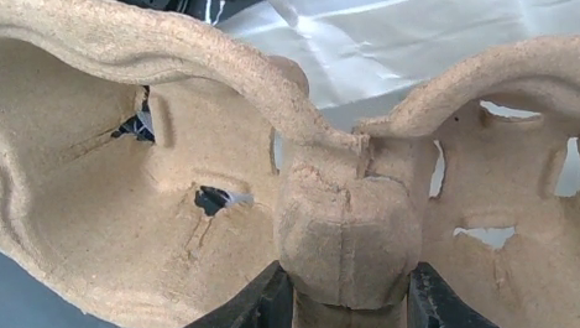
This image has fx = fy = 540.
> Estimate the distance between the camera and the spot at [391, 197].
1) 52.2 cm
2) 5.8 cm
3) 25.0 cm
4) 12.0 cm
4
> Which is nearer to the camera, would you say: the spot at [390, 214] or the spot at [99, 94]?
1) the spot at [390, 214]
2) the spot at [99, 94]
1
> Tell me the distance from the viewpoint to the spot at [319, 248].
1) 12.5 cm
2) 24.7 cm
1
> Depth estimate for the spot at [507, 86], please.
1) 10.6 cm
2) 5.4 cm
1
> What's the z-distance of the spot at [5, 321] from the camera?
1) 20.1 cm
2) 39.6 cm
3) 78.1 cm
3
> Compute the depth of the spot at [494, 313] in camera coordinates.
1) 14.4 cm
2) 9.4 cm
1
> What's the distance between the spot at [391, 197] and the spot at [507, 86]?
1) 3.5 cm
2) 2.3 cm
1
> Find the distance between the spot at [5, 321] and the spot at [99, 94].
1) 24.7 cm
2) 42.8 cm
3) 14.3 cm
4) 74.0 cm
4
